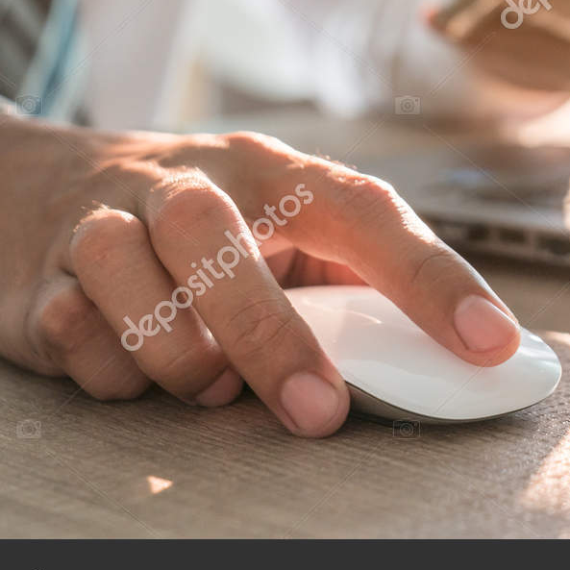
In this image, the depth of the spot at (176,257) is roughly 40.0 cm.
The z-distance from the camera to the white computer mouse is 38.1 cm.
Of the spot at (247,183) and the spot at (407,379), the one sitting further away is the spot at (247,183).
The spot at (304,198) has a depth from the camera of 42.2 cm.
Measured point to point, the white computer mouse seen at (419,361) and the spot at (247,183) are 8.6 cm apart.
